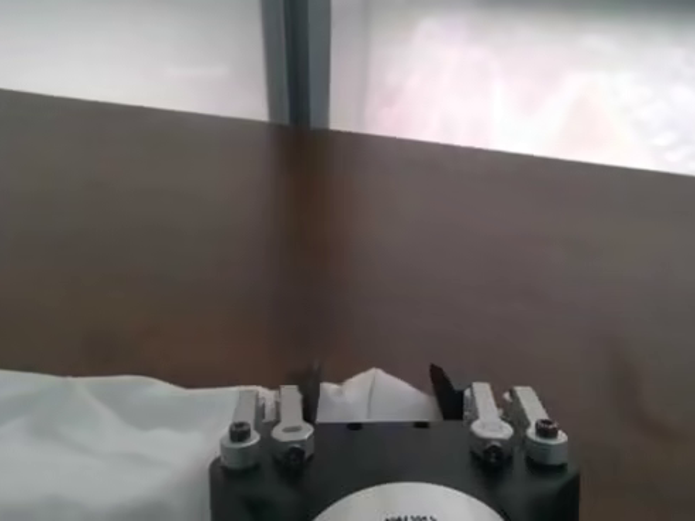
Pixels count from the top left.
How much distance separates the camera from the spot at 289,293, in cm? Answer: 31.2 centimetres
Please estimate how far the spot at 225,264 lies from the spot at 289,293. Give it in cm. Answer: 5.8 centimetres
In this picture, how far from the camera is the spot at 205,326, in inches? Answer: 11.2 inches
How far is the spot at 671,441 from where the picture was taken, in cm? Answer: 22.8 centimetres
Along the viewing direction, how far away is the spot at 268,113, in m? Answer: 0.770 metres
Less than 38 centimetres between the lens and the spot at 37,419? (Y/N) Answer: Y
